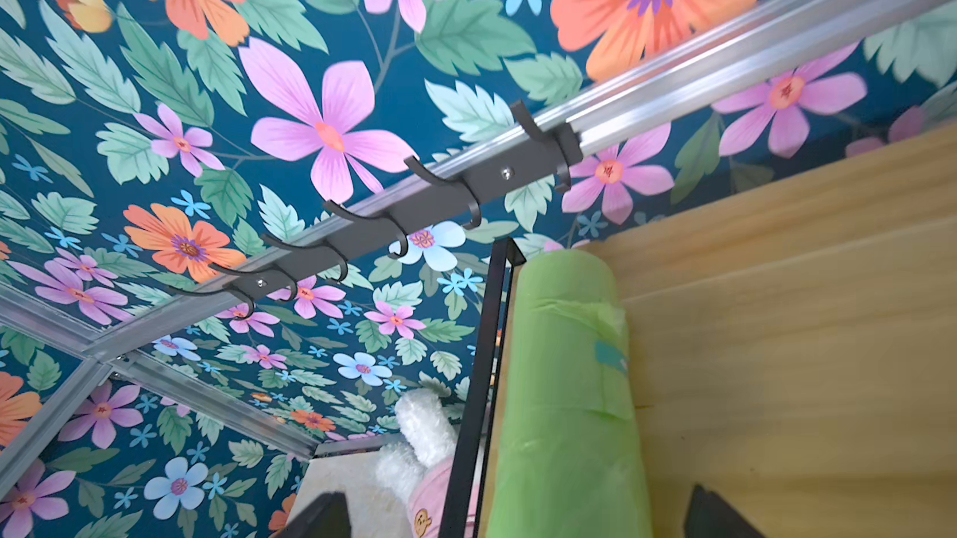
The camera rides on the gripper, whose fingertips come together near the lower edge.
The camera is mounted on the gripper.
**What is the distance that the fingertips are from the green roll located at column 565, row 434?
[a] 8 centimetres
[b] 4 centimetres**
[b] 4 centimetres

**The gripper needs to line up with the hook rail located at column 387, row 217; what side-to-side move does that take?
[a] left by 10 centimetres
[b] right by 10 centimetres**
[a] left by 10 centimetres

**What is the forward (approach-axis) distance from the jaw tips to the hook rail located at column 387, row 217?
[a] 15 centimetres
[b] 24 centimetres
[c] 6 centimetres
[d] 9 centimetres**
[b] 24 centimetres

